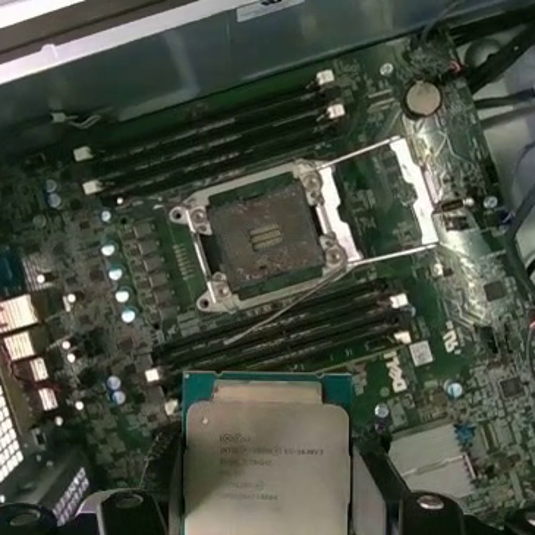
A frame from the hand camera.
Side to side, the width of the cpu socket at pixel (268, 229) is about 3.4 inches.
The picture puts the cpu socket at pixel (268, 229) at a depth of 13.8 inches.
